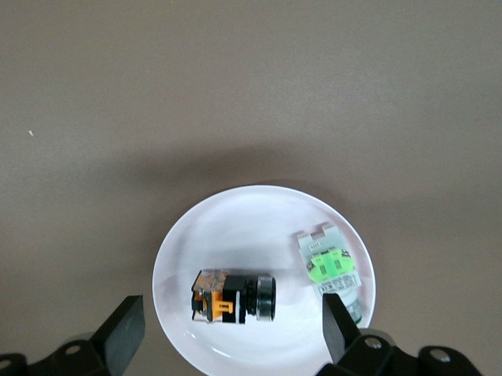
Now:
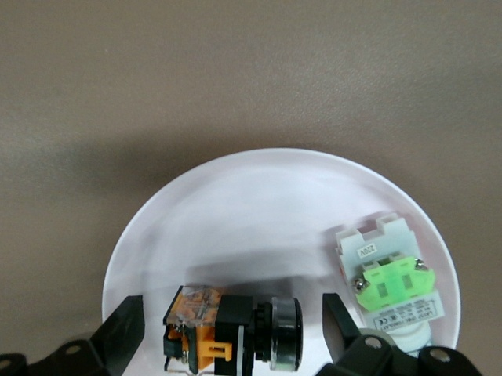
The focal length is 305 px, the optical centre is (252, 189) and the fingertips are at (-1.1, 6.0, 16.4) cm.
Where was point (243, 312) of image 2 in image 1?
[239, 284]
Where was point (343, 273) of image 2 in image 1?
[301, 260]
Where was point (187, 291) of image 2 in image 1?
[204, 273]
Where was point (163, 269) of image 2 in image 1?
[189, 260]
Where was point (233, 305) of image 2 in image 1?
[233, 280]
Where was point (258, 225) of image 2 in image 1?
[248, 231]
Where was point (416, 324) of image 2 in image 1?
[345, 290]
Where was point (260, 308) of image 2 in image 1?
[250, 283]
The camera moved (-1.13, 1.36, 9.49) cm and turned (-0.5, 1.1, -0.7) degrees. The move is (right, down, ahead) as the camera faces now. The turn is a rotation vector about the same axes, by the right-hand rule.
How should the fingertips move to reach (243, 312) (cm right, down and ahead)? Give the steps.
Same point in image 1: (239, 284)
Lens distortion: small
Without the rotation = (239, 284) rotated by (0.5, -1.1, 0.7) degrees = (232, 281)
Shift in y = 281 - 312 = -31 px
Pixels from centre = 281 - 189 = 92 px
Depth = (focal length × move down - pixels from centre × move ahead) / shift = (305 × 1.36 - 92 × 9.49) / (-31) = (414.8 - 873.08) / (-31) = -458.28 / (-31) = 14.8 cm
Right of the camera = (x - centre x) × depth / focal length = (243 - 252) × 14.8 / 305 = -0.4 cm
Down from the camera = (y - centre y) × depth / focal length = (312 - 189) × 14.8 / 305 = 6.0 cm
From the fingertips = (right, down, depth) - fingertips = (-0.4, 6.0, 14.8) - (-1.1, 6.0, 16.4) = (0.7, 0.0, -1.6) cm
Between the fingers? yes
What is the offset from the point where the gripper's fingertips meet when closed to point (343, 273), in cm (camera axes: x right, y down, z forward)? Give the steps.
Same point in image 1: (301, 260)
Lens distortion: small
Without the rotation = (301, 260) rotated by (0.5, -1.1, 0.7) degrees = (294, 258)
Shift in x = 294 - 343 = -49 px
Pixels from centre = 294 - 252 = 42 px
Depth = (focal length × move right - pixels from centre × move ahead) / shift = (305 × (-1.13) - 42 × 9.49) / (-49) = (-344.65 - 398.58) / (-49) = -743.23 / (-49) = 15.2 cm
Right of the camera = (x - centre x) × depth / focal length = (343 - 252) × 15.2 / 305 = 4.5 cm
Down from the camera = (y - centre y) × depth / focal length = (273 - 189) × 15.2 / 305 = 4.2 cm
From the fingertips = (right, down, depth) - fingertips = (4.5, 4.2, 15.2) - (-1.1, 6.0, 16.4) = (5.6, -1.8, -1.2) cm
Between the fingers? no
